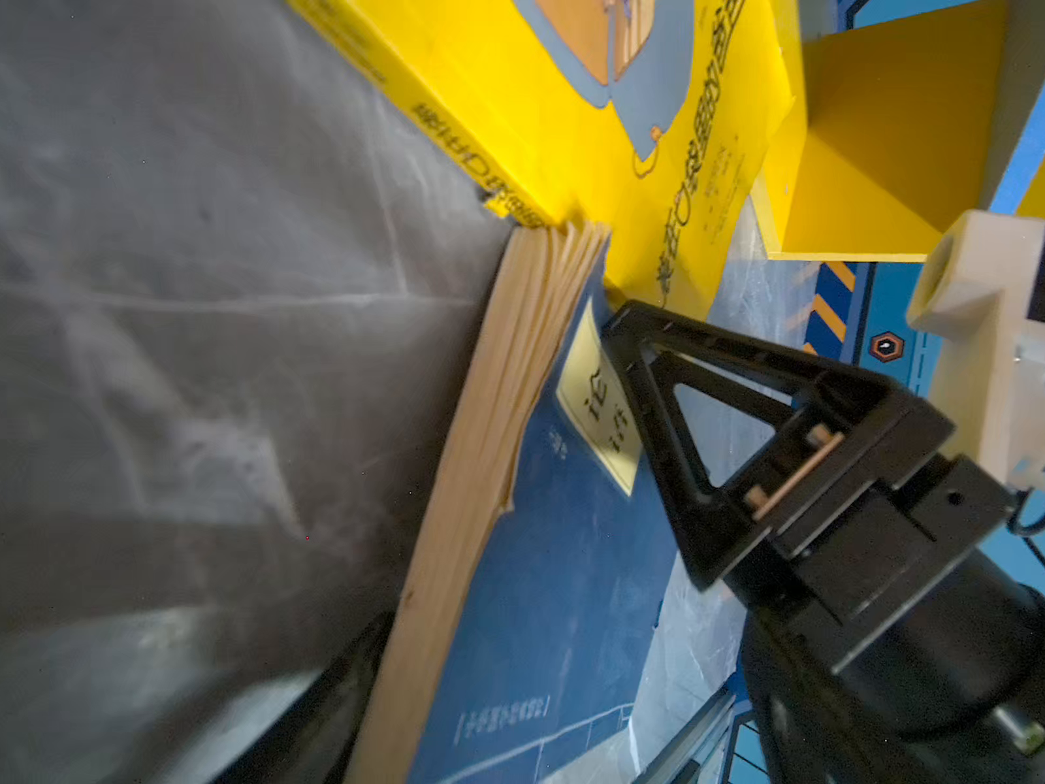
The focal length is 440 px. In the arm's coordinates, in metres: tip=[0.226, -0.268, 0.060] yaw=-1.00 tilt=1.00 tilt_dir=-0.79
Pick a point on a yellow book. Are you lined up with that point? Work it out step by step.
Yellow book: pixel (607, 110)
Spot straight below the gripper: (509, 604)
Gap right in the picture ≈ 0.064 m
Gap up in the picture ≈ 0.110 m
Picture right, in the arm's axes = (cos(yaw), sin(yaw)) = (cos(-1.00), sin(-1.00)) = (0.540, -0.841)
Picture up, in the arm's axes = (-sin(yaw), cos(yaw)) = (0.841, 0.540)
Move = gap right × picture right + gap up × picture up = 0.064 × (0.540, -0.841) + 0.110 × (0.841, 0.540) = (0.127, 0.006) m
Goal = tip + move = (0.226, -0.268) + (0.127, 0.006) = (0.353, -0.262) m
Distance to move = √(0.127² + 0.006²) = 0.127 m
Lined up (within 0.02 m)? 0.127 ≥ 0.02, so no
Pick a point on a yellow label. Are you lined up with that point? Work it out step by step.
Yellow label: pixel (590, 390)
Spot straight below the gripper: (509, 604)
Gap right in the picture ≈ 0.047 m
Gap up in the picture ≈ 0.035 m
Picture right, in the arm's axes = (cos(yaw), sin(yaw)) = (cos(-1.00), sin(-1.00)) = (0.540, -0.841)
Picture up, in the arm's axes = (-sin(yaw), cos(yaw)) = (0.841, 0.540)
Move = gap right × picture right + gap up × picture up = 0.047 × (0.540, -0.841) + 0.035 × (0.841, 0.540) = (0.055, -0.021) m
Goal = tip + move = (0.226, -0.268) + (0.055, -0.021) = (0.281, -0.289) m
Distance to move = √(0.055² + (-0.021)²) = 0.059 m
Lined up (within 0.02 m)? 0.059 ≥ 0.02, so no
